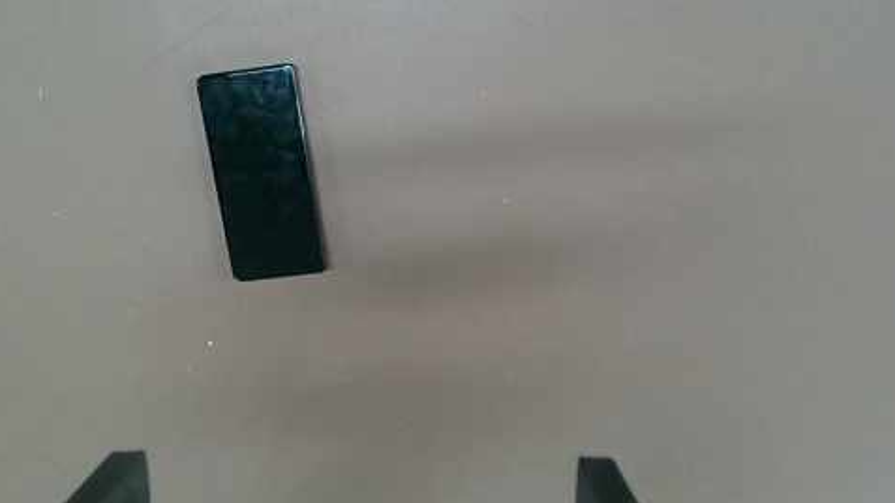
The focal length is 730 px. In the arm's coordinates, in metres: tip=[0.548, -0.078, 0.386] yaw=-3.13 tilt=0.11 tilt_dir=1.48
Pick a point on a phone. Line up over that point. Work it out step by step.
Phone: pixel (252, 104)
Where the gripper would land: (403, 173)
Offset right in the image ≈ -0.107 m
Offset up in the image ≈ 0.054 m
Image right, in the arm's axes = (cos(yaw), sin(yaw)) = (cos(-3.13), sin(-3.13)) = (-1.000, -0.012)
Image up, in the arm's axes = (-sin(yaw), cos(yaw)) = (0.012, -1.000)
Move = offset right * image right + offset up * image up = -0.107 * (-1.000, -0.012) + 0.054 * (0.012, -1.000) = (0.108, -0.053) m
Target = tip + move = (0.548, -0.078) + (0.108, -0.053) = (0.656, -0.131) m
Length of the move = sqrt(0.108^2 + (-0.053)^2) = 0.120 m
Lined up to begin with (within 0.02 m)? 0.120 >= 0.02, so no
